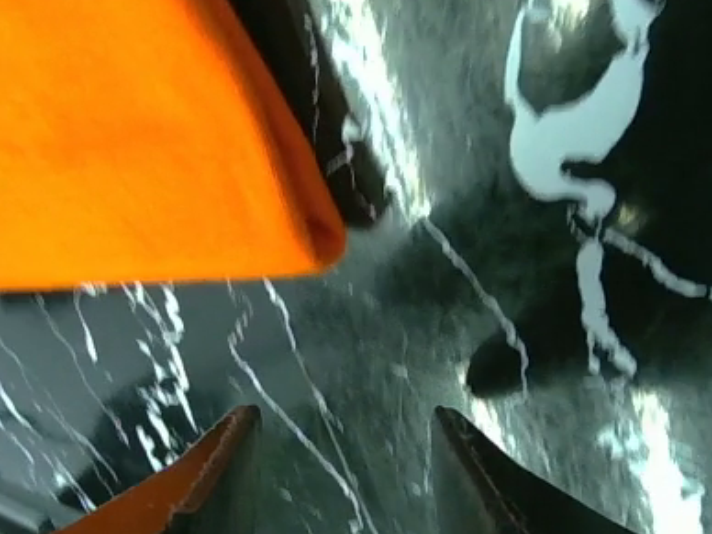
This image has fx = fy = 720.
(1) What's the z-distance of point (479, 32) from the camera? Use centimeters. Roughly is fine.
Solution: 11 cm
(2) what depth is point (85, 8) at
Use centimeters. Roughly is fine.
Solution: 13 cm
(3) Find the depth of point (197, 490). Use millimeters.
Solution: 98 mm
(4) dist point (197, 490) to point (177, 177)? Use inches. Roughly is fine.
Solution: 3 in
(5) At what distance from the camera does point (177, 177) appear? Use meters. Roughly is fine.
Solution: 0.15 m
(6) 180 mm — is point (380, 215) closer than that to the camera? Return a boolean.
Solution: true
